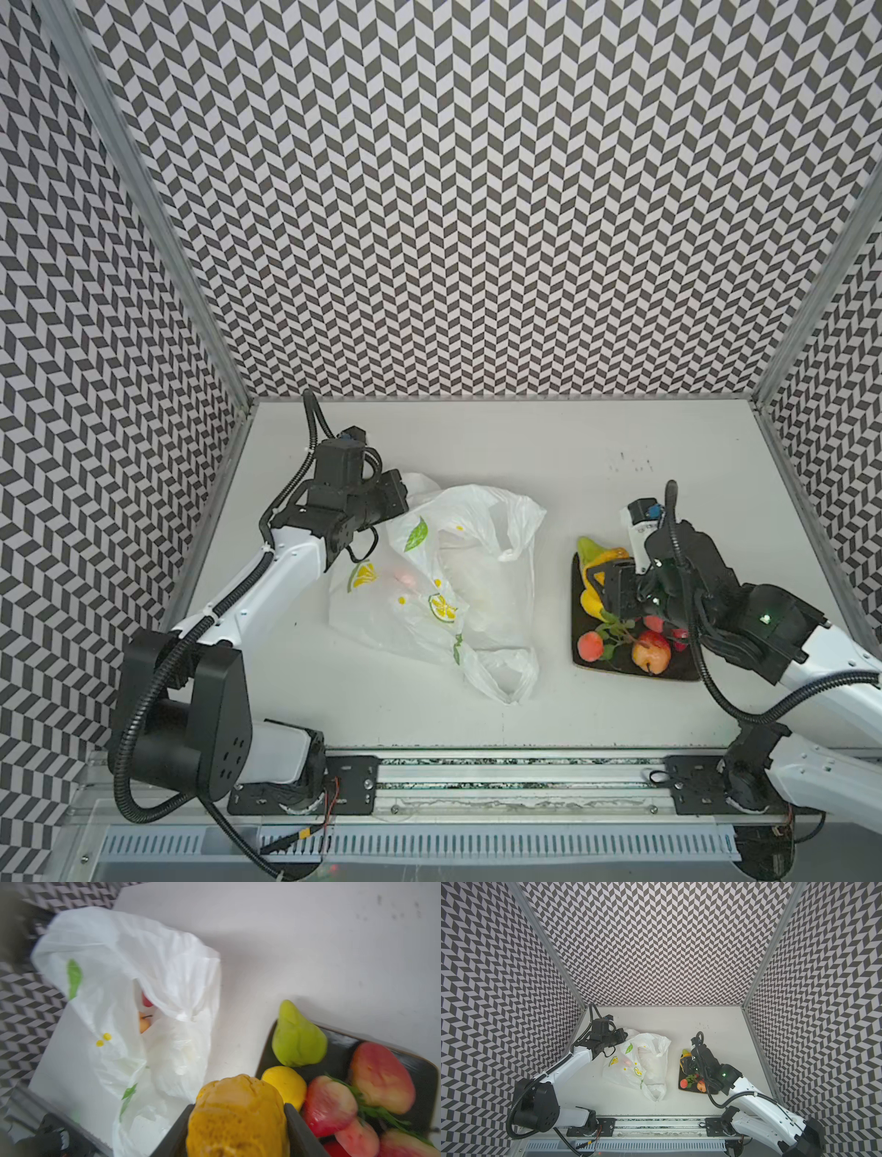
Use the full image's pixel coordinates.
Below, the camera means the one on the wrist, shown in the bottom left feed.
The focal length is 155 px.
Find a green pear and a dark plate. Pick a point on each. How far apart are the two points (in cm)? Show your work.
Green pear: pixel (298, 1037), depth: about 17.9 cm
Dark plate: pixel (341, 1043), depth: about 21.5 cm
Gap across the image: about 7.9 cm
Depth gap = 21.5 - 17.9 = 3.6 cm
Total distance = sqrt(gap across the image^2 + depth gap^2) = sqrt(7.9^2 + 3.6^2) = 8.7 cm
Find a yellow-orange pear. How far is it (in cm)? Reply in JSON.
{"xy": [238, 1119], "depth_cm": 6.2}
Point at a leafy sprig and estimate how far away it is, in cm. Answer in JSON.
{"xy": [372, 1110], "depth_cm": 16.5}
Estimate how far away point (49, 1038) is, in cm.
46.4
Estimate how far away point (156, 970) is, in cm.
17.4
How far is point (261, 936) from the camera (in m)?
0.321
